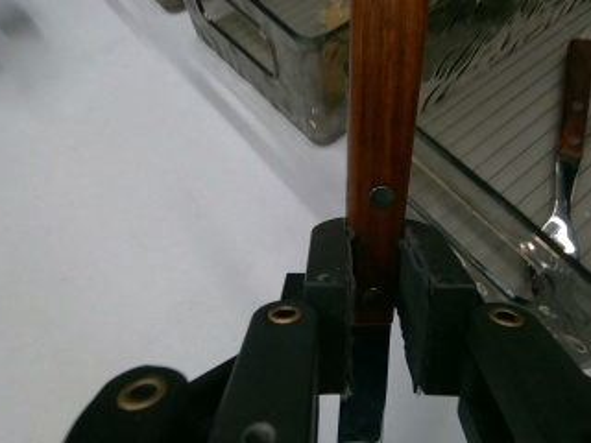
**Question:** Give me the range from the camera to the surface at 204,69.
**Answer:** 288mm or so.

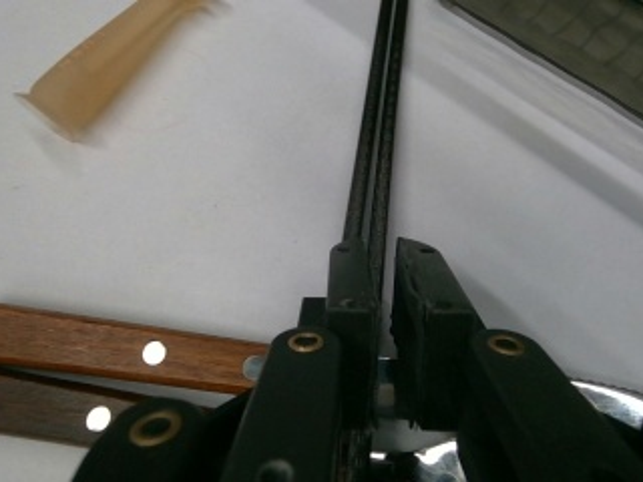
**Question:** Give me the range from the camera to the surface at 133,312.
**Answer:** 127mm or so.

